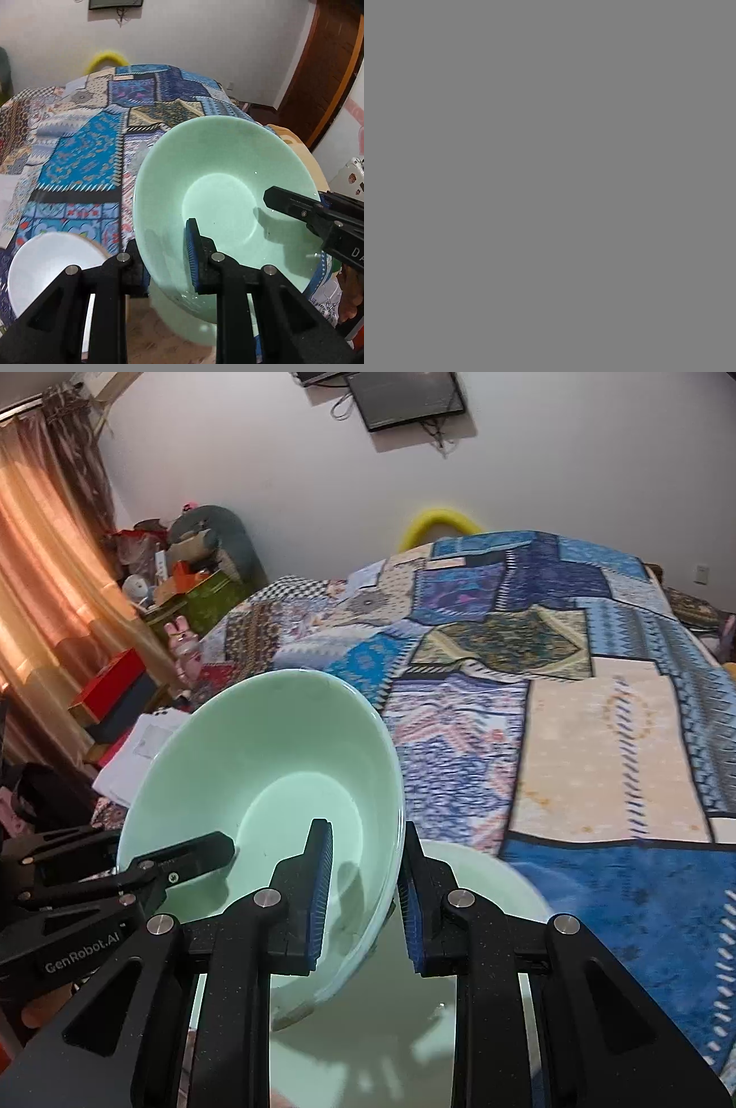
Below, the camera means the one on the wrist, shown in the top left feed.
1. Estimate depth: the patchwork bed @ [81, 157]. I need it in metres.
0.300 metres
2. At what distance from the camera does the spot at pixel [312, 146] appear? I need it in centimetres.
104.1 centimetres
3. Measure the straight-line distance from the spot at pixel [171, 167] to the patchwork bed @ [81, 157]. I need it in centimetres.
27.1 centimetres
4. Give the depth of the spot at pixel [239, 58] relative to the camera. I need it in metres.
1.294 metres
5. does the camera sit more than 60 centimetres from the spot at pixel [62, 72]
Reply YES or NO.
YES
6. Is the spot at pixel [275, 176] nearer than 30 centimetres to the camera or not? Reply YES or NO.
YES
